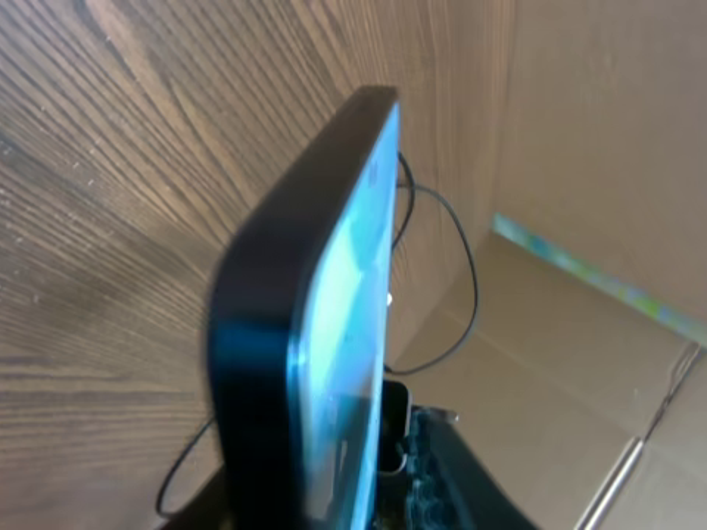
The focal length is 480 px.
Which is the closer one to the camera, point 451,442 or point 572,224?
point 451,442

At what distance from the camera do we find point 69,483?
34.8 cm

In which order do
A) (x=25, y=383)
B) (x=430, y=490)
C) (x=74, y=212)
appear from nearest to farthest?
(x=430, y=490)
(x=74, y=212)
(x=25, y=383)

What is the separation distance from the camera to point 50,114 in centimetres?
20.4

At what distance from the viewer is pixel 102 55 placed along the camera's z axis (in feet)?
0.686

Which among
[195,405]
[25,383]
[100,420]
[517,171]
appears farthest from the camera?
[517,171]

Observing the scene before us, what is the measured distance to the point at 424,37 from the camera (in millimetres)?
421

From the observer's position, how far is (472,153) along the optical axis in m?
0.687

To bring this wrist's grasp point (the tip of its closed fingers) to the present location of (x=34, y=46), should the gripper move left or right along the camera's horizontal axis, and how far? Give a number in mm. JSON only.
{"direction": "left", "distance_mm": 123}

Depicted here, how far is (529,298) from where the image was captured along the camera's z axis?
39.19 inches

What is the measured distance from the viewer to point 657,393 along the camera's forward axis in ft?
2.895

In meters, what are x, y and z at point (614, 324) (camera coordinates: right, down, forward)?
(0.506, 0.116, 0.941)

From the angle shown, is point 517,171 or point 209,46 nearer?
point 209,46

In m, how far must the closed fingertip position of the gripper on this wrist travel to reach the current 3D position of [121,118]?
0.206

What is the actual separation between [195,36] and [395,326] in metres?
0.660

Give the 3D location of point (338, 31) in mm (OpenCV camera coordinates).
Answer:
(-11, -160, 327)

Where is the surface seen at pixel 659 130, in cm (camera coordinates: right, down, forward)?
(36.4, -16.1, 57.9)

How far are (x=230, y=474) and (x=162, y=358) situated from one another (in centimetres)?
33.7

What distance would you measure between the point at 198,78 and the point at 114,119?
0.052 m

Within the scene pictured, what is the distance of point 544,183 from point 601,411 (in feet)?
1.430

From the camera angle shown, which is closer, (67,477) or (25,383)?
(25,383)

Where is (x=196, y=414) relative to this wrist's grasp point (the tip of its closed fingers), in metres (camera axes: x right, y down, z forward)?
(-0.144, 0.107, 0.350)

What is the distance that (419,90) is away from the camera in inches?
18.17

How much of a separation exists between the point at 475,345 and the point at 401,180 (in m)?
0.550

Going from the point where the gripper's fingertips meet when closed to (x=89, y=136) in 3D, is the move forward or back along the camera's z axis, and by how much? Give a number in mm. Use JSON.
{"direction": "forward", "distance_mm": 128}

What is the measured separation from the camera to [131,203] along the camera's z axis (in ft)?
0.865

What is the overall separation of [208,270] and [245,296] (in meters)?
0.316
